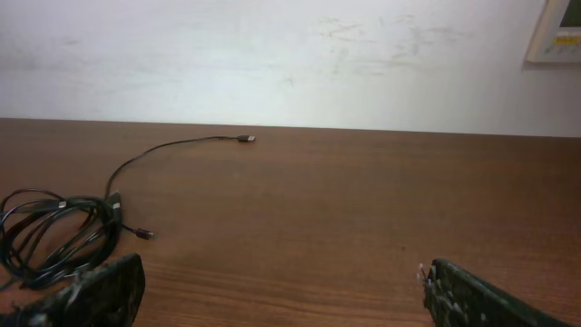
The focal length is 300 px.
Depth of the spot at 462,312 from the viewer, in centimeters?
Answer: 7.7 centimeters
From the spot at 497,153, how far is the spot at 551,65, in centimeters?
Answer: 17.8 centimeters
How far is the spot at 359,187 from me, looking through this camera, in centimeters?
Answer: 42.9 centimeters
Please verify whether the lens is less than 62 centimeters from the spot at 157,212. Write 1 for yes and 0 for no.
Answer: 1
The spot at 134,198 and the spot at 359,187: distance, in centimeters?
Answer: 32.2 centimeters
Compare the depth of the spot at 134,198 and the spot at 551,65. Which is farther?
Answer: the spot at 551,65
